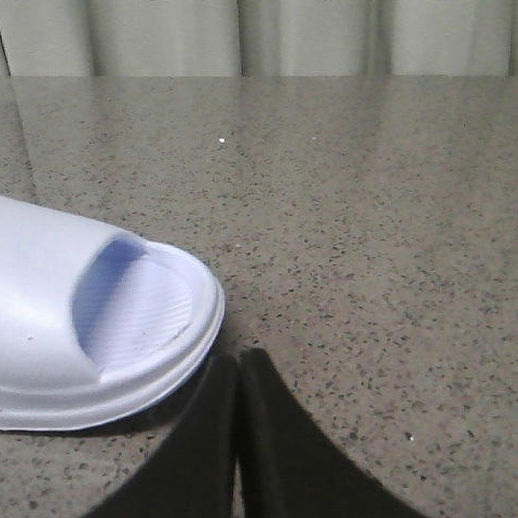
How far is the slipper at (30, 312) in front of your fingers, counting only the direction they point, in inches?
approx. 2.1 in
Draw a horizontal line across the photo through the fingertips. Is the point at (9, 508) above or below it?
below
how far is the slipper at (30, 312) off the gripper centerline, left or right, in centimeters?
6.7 cm to the left
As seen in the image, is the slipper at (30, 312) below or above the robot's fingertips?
above
